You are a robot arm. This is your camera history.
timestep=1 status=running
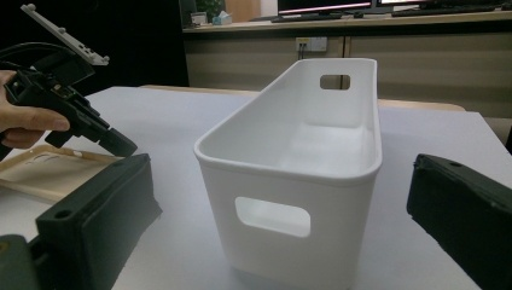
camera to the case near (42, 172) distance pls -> approx. 12.9 in
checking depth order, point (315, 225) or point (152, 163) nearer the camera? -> point (315, 225)
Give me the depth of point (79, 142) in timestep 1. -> approx. 15.9 in
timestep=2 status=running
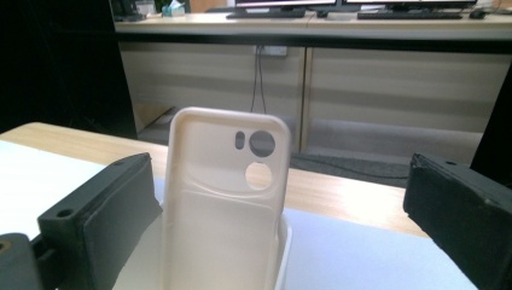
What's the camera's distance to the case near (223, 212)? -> approx. 7.2 in
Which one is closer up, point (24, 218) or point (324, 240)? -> point (324, 240)
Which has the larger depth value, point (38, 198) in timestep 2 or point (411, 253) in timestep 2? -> point (38, 198) in timestep 2
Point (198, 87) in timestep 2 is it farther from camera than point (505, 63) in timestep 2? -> yes
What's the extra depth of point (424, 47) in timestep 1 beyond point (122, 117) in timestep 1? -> approx. 32.1 in
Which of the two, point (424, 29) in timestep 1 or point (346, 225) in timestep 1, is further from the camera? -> point (424, 29) in timestep 1
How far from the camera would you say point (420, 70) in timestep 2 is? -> approx. 46.4 in
